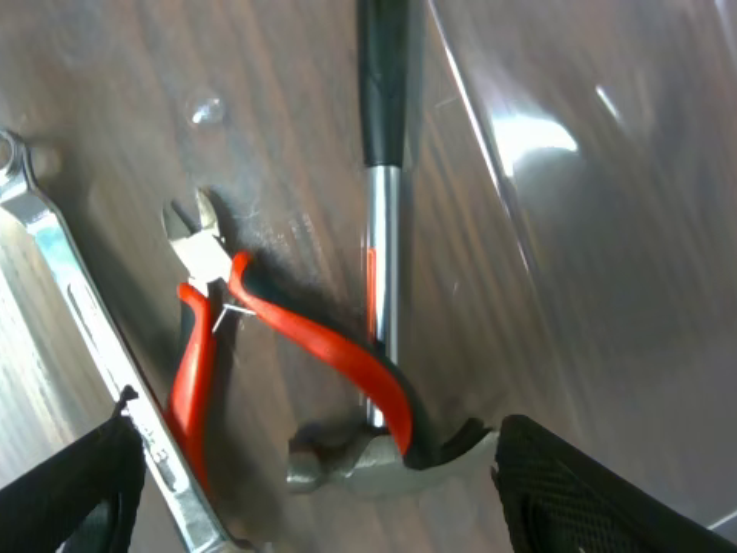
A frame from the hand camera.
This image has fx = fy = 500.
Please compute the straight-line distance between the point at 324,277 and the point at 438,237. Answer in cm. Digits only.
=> 4.1
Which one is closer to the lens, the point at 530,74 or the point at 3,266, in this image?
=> point at 3,266
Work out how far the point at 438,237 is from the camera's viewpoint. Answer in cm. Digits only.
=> 17.2
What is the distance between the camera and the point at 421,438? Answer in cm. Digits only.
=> 16.9
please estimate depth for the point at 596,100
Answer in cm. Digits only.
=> 18.1
